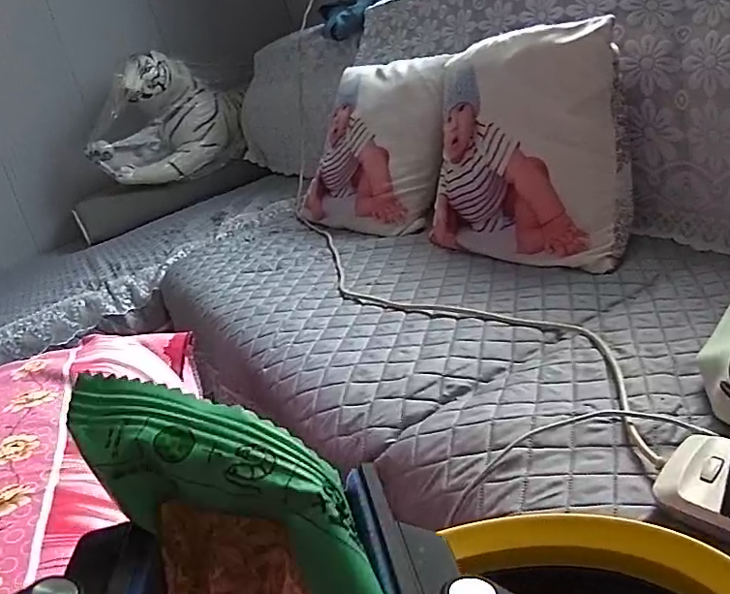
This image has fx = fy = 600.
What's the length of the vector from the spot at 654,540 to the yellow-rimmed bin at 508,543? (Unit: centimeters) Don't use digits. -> eight centimetres
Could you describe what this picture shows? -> A grey quilted sofa holds two white cushions printed with a baby photo, a plastic-wrapped plush toy and a cable, with a green packet held in front of the camera.
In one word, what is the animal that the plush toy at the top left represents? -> Tiger
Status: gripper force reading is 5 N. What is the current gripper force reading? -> 5 N
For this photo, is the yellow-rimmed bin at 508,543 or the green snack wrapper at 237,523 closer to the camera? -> the green snack wrapper
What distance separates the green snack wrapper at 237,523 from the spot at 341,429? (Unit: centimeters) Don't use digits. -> fifty-three centimetres
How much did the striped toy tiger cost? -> Can't tell from the photo.
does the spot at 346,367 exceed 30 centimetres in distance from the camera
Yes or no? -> yes
